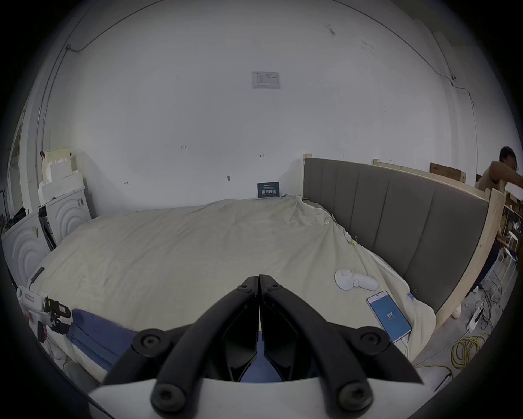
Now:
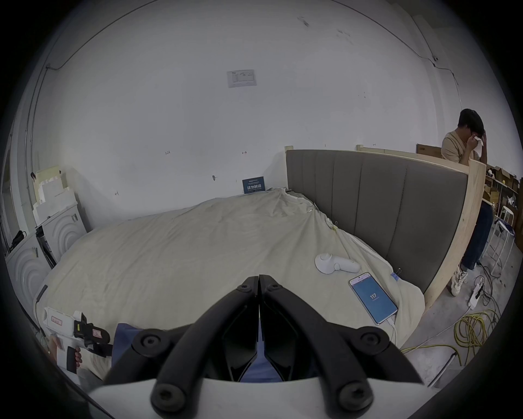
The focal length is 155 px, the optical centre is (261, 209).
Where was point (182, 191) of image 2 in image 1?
[195, 188]
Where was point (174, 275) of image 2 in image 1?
[183, 278]
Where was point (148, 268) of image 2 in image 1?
[154, 265]
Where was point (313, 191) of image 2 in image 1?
[332, 203]
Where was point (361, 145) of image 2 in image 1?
[378, 159]
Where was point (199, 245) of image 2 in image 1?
[211, 247]
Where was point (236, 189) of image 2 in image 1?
[250, 193]
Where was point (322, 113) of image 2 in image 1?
[342, 124]
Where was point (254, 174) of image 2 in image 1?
[270, 179]
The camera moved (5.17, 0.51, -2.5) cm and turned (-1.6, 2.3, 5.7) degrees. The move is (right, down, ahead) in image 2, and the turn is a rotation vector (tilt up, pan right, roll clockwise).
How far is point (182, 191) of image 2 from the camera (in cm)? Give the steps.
Match in image 1: (195, 188)
Lens distortion: too large to triangulate
Depth by eye ≈ 114.2 cm
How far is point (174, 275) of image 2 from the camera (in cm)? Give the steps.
Match in image 1: (183, 278)
Lens distortion: too large to triangulate
Depth by eye ≈ 44.0 cm
